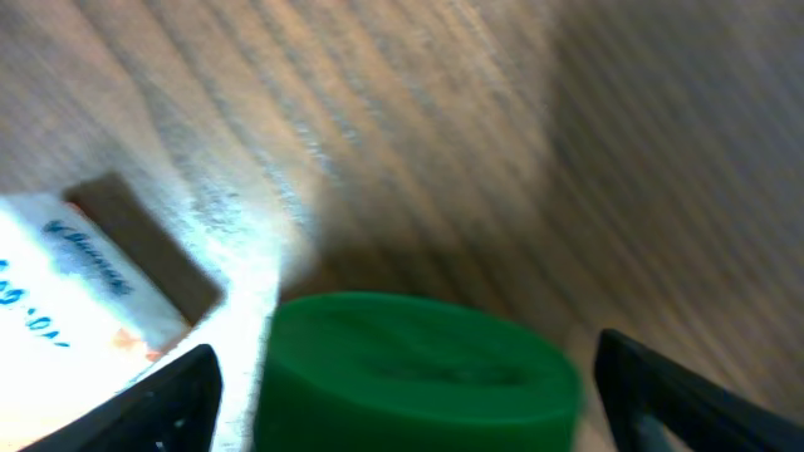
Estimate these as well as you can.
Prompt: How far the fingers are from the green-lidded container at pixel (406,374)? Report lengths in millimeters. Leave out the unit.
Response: 14

